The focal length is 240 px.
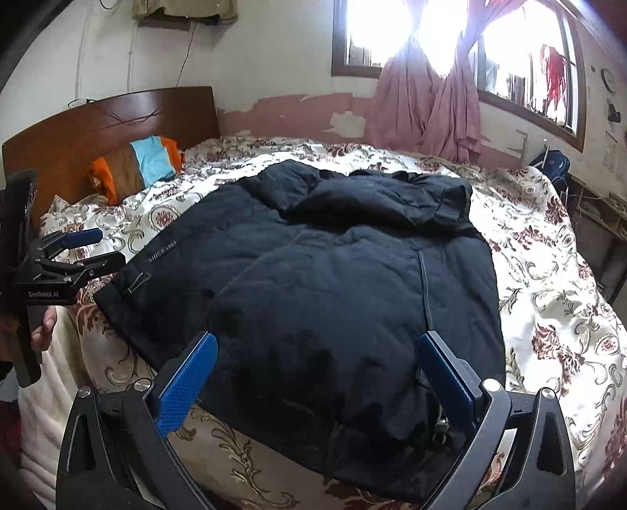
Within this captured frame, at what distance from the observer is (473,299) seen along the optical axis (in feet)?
0.752

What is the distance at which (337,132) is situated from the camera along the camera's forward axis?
133.6 cm

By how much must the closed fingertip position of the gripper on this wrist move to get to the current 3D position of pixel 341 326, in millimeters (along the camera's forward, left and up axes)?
(52, -19, -11)

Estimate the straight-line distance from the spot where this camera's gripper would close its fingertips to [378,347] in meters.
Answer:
0.064

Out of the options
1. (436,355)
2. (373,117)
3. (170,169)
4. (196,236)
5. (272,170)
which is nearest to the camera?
(436,355)

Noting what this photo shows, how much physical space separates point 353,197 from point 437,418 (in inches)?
13.52

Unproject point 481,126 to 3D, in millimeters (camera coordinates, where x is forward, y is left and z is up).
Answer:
(980, -966, 805)

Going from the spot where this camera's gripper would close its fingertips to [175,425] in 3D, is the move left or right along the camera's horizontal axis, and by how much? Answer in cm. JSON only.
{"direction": "left", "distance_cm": 5.1}

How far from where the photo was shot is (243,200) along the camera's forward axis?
0.443 m

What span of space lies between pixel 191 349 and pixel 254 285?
0.151 metres

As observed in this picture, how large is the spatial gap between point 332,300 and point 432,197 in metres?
0.331

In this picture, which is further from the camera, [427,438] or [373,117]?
[373,117]

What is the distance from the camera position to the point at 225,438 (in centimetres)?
19.1

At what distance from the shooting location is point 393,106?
3.583 ft

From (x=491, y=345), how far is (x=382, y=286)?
0.132 m

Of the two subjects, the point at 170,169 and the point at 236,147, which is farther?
the point at 236,147

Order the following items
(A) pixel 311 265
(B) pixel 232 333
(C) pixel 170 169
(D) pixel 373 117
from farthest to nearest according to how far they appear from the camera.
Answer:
1. (D) pixel 373 117
2. (C) pixel 170 169
3. (A) pixel 311 265
4. (B) pixel 232 333

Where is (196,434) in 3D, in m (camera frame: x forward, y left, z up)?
(0.191, 0.129, -0.184)

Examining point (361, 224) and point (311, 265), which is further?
point (361, 224)

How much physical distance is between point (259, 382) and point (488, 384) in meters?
0.150

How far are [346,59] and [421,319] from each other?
5.088 feet

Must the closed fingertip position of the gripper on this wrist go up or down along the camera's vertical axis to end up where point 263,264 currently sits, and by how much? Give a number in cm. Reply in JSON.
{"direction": "up", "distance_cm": 3.7}

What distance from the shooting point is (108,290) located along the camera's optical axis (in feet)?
0.824

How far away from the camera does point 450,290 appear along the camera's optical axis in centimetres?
23.7

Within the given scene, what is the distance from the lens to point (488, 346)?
0.182 m

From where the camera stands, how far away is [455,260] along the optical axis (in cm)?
28.5

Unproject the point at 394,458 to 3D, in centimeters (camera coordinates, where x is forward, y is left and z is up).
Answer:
(11.9, -5.4, -13.1)
